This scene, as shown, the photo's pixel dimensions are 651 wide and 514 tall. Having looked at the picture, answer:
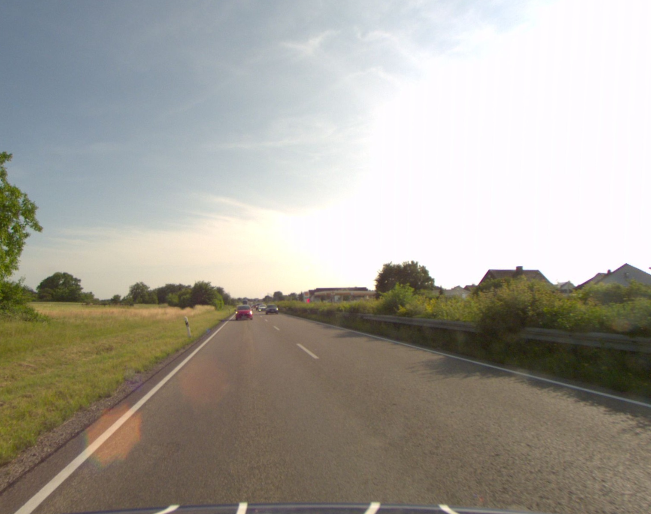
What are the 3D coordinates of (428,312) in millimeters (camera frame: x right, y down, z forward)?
(3939, 2331, 16806)

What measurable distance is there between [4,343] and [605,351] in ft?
51.7

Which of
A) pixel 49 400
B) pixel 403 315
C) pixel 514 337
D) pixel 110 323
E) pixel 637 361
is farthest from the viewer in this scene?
pixel 110 323

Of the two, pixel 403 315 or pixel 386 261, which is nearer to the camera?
pixel 403 315

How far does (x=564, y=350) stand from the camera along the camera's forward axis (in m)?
9.79

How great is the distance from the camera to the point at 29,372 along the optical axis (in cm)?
869

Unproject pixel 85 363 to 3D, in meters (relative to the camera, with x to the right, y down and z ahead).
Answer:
(-7.62, 3.32, 10.82)

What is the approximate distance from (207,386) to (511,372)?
6755mm

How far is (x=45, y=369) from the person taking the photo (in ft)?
30.7

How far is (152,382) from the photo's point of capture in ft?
26.4

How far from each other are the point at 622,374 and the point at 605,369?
299mm

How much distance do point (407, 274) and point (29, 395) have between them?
6365 centimetres

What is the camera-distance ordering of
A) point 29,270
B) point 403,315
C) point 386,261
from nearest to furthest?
point 403,315 < point 29,270 < point 386,261

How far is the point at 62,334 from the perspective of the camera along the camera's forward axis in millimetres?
14882

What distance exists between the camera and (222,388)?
23.9 ft

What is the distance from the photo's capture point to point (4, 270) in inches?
658

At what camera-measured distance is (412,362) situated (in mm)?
10933

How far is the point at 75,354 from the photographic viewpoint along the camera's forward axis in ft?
38.6

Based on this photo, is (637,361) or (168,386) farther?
(637,361)

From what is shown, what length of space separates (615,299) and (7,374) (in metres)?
36.8

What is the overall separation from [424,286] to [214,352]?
56.0m

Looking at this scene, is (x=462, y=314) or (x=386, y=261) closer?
(x=462, y=314)

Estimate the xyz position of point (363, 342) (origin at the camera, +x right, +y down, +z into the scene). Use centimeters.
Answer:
(133, 340, 1564)
